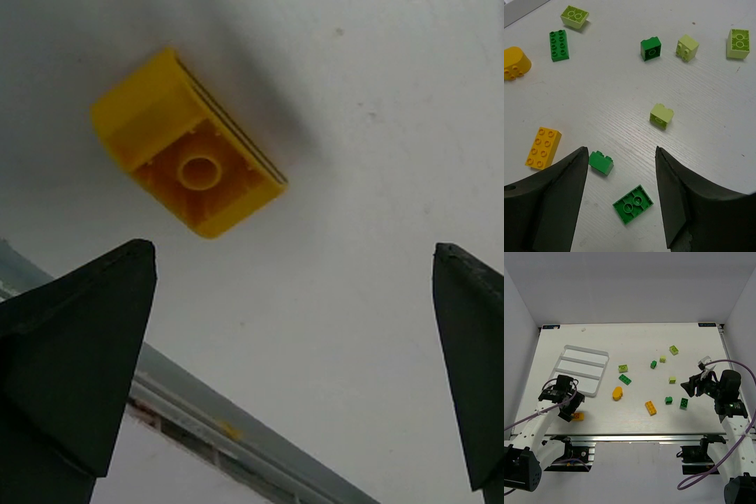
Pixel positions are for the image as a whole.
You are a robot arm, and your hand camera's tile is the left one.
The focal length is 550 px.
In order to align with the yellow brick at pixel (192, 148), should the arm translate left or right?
Left
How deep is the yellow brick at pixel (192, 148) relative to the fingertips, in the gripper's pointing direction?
About 1.5 in
